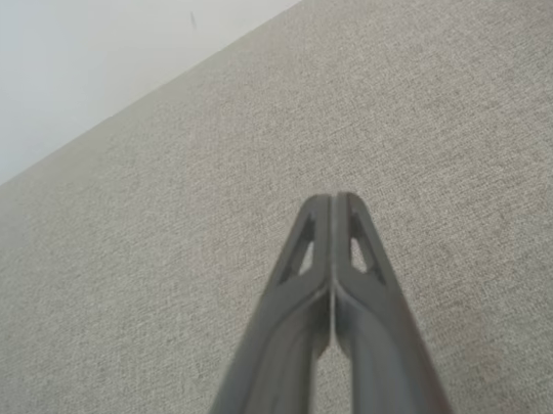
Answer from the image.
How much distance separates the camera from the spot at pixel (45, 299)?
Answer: ~12.2 in
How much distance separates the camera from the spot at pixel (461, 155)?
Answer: ~8.0 in
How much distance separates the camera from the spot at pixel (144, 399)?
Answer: ~8.7 in
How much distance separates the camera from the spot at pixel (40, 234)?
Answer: ~14.6 in
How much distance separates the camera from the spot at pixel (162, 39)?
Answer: ~25.2 in
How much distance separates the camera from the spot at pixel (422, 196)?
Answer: ~7.9 in
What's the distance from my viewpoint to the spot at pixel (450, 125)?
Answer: ~8.5 in
